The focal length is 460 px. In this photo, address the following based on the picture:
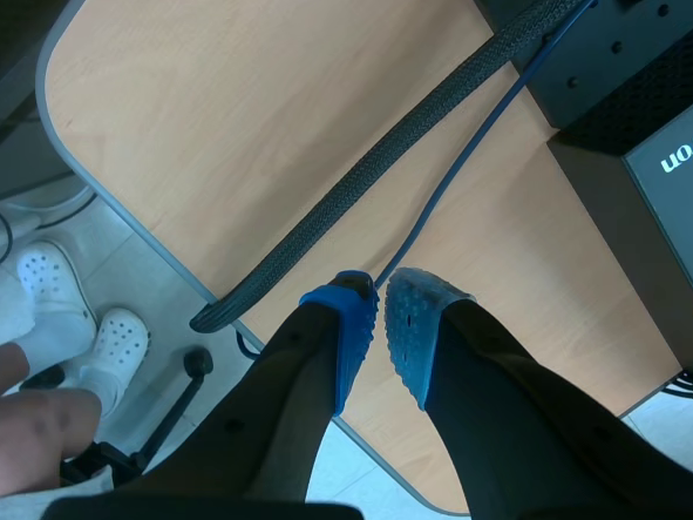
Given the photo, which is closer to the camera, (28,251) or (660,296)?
(660,296)

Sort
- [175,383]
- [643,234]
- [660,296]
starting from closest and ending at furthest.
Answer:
1. [643,234]
2. [660,296]
3. [175,383]

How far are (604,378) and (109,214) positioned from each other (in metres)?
1.040

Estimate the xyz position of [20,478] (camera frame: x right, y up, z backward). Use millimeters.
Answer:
(-432, -290, -591)

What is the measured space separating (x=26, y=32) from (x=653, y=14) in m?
0.487

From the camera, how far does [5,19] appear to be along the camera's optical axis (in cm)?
38.3

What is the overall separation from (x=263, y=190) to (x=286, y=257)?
0.048 m

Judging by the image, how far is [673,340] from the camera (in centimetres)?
33.8

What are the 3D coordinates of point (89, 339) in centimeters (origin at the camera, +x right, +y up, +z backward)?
(-61.3, -19.1, -107.8)

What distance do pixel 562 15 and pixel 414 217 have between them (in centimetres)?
13.6

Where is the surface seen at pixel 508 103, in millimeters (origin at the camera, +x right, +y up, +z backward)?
(98, 95, -282)

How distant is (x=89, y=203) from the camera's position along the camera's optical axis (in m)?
1.041

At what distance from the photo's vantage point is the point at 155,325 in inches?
44.99

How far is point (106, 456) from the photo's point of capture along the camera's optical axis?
0.796 meters

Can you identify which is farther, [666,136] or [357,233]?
[357,233]

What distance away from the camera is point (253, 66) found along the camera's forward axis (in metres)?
0.271

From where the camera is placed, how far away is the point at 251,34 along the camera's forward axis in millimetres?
265

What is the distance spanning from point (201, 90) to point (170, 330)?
3.240 feet

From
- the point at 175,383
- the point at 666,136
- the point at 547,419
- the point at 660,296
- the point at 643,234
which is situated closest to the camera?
the point at 547,419

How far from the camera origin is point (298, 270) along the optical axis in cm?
31.4

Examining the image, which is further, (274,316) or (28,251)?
(28,251)

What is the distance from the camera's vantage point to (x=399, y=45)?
0.274m

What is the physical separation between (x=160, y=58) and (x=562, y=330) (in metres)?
0.327
